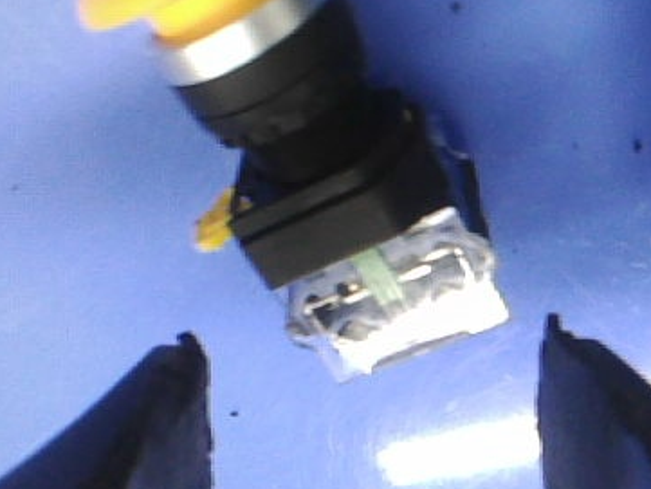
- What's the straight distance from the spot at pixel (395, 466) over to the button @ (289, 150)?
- 9.6cm
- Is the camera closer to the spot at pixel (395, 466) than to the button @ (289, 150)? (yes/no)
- No
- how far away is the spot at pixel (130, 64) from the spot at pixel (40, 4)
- 1.7cm
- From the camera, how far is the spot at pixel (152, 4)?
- 11.2cm
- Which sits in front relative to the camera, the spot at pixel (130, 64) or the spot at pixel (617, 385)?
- The spot at pixel (617, 385)
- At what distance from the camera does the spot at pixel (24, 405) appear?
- 19.2cm
